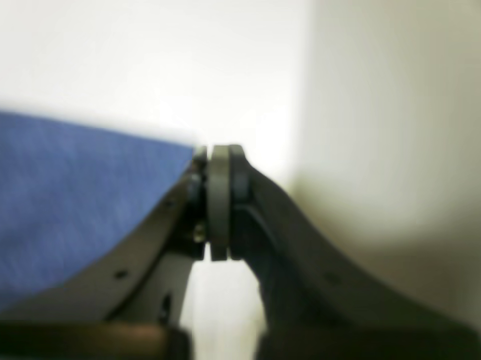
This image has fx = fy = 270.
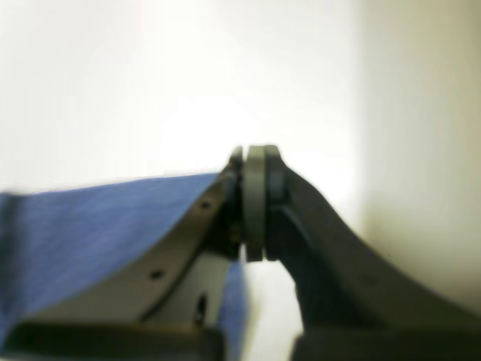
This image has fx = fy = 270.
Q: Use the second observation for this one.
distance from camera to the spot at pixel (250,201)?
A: 0.090 m
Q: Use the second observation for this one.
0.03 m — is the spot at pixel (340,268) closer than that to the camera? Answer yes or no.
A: no
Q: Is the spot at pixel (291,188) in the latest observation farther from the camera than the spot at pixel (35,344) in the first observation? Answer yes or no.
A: yes
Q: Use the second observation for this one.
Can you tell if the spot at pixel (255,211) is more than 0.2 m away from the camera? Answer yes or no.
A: no
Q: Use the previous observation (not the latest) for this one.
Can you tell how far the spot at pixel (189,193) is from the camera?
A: 0.088 m
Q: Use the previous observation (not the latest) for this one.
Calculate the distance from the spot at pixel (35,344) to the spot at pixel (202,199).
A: 0.062 m
